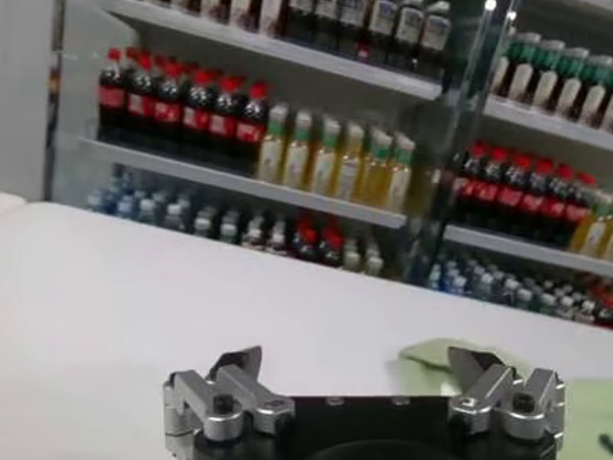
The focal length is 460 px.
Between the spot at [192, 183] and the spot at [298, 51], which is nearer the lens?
The spot at [298, 51] is nearer.

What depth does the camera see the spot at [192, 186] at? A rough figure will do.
Around 1471 mm.

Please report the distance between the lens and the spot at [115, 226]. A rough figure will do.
Close to 517 mm.

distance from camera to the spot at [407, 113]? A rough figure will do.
Roughly 1473 mm.

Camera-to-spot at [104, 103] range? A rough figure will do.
The camera is 1197 mm from the spot at [104, 103].

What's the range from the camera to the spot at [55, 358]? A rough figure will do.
Close to 303 mm.

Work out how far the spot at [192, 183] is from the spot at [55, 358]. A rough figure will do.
Estimated: 1214 mm.

